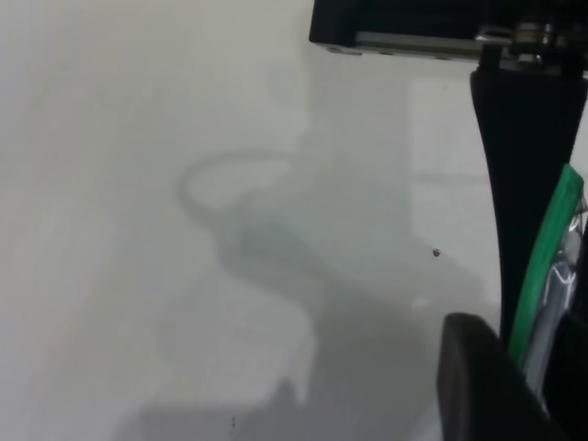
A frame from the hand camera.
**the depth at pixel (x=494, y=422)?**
8.5cm.

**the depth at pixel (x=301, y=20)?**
37.4cm.

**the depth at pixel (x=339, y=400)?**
28.8cm.

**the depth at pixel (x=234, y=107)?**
34.3cm.

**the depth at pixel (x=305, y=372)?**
29.0cm.

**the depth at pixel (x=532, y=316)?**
11.9cm.

